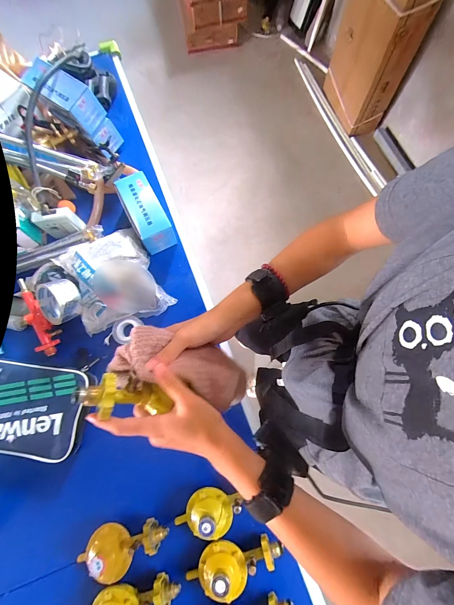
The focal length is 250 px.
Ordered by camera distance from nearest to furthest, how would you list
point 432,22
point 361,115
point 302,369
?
point 302,369 → point 432,22 → point 361,115

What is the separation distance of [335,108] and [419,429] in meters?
2.221

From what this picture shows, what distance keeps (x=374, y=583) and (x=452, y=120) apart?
1.721 meters

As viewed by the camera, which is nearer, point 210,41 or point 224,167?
point 224,167

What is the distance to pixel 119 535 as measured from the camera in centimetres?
45.2

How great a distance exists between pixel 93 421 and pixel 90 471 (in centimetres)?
35.4

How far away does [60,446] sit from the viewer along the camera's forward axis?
49.6 cm

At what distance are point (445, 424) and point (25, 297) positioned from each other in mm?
714

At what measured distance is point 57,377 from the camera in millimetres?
532

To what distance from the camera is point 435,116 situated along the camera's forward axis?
3.824ft

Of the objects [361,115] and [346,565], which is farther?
[361,115]

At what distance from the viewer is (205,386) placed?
11.87 inches

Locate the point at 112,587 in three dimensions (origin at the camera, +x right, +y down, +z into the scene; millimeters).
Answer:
(-197, 490, 436)

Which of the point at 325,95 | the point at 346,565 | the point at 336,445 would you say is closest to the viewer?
the point at 346,565

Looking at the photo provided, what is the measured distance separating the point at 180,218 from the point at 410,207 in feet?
4.712

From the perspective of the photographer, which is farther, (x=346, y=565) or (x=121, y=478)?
(x=121, y=478)

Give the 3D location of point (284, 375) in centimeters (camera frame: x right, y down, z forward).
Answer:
(10.2, 13.0, 45.2)

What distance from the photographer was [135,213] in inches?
23.42

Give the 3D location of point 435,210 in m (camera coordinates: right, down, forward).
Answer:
(0.174, -0.076, 0.211)

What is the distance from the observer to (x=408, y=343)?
20.2 cm

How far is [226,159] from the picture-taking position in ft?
5.105

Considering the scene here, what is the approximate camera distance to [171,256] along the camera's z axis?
2.115 ft

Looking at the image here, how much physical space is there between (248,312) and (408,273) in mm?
175
